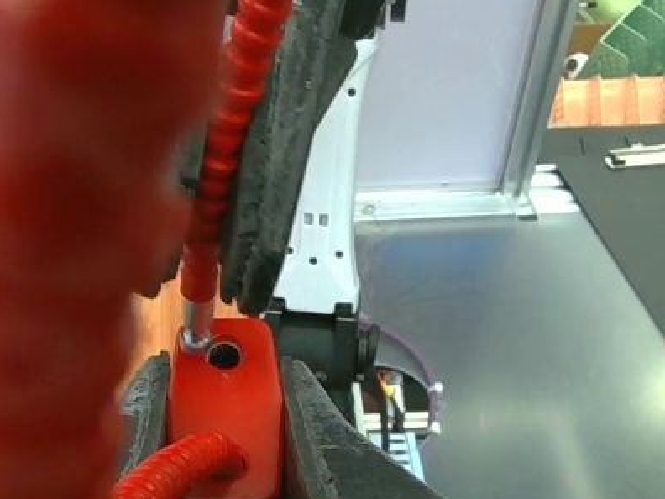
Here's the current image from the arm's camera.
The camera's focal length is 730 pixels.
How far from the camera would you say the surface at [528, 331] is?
71.6 cm

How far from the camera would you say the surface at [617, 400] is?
65.8 cm

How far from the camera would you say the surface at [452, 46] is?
75.6 cm

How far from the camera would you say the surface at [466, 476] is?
59.8 cm

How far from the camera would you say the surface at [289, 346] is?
51.3 cm

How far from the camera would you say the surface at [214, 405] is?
11.4 cm

